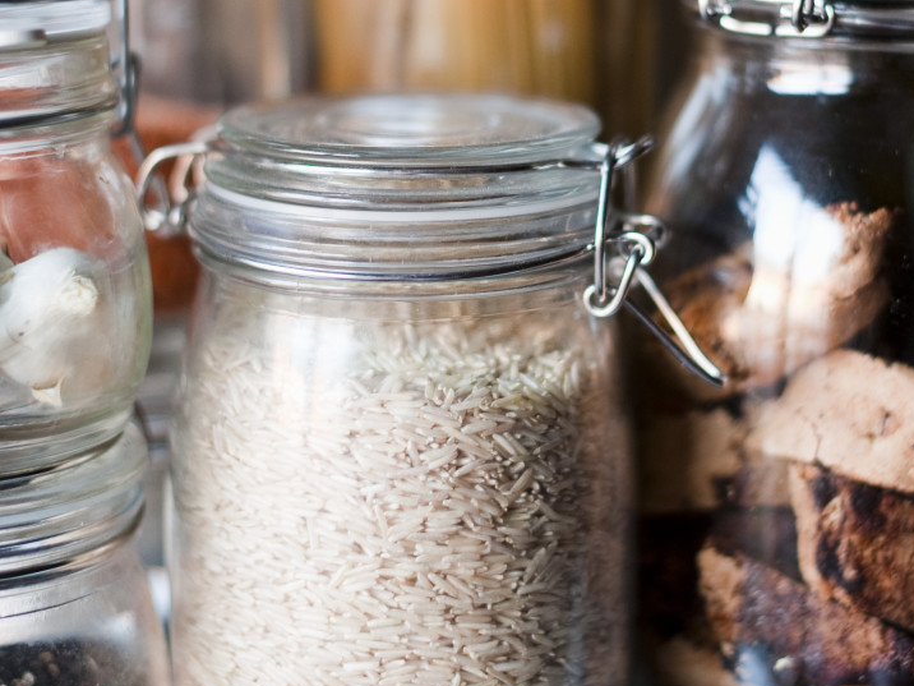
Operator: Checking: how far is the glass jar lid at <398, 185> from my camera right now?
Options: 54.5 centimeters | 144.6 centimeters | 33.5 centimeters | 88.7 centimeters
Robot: 54.5 centimeters
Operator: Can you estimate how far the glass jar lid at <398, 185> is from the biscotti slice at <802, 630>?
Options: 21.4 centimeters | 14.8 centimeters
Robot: 14.8 centimeters
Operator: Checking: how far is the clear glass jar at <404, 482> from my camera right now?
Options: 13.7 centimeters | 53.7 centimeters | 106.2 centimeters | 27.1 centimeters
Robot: 53.7 centimeters
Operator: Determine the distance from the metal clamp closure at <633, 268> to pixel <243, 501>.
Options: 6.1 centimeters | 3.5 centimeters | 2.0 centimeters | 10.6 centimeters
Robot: 10.6 centimeters
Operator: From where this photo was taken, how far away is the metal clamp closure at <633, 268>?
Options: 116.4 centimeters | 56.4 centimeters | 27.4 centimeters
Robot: 56.4 centimeters
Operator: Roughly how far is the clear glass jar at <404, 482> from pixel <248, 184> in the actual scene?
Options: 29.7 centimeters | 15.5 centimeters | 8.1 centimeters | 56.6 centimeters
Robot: 8.1 centimeters
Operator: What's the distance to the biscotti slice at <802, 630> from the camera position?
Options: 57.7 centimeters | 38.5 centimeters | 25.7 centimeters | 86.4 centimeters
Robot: 57.7 centimeters
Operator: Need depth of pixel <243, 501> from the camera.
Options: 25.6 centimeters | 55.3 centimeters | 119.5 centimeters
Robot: 55.3 centimeters
